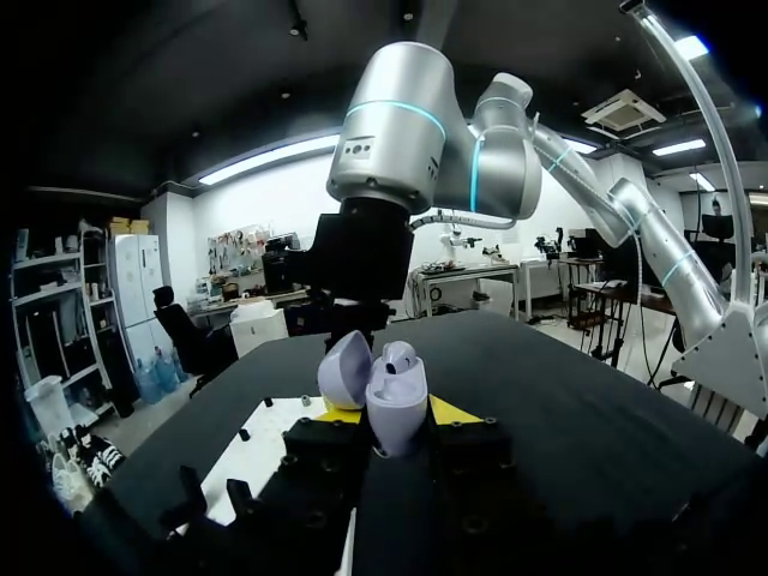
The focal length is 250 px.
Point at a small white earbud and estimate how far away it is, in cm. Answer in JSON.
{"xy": [399, 357], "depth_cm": 10.6}
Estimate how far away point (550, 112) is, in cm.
230.7
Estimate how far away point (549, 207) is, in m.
2.955
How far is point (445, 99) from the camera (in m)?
0.177
